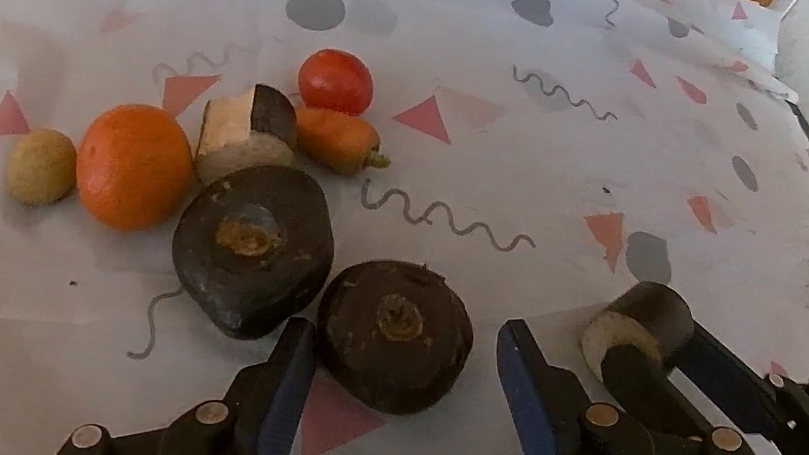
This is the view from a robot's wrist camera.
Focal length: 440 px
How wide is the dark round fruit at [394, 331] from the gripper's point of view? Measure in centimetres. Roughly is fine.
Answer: 4 cm
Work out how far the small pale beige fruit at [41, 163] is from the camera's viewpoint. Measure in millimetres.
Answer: 108 mm
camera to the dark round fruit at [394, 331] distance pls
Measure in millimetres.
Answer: 113 mm
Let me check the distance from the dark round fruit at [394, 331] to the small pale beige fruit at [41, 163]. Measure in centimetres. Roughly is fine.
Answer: 13 cm
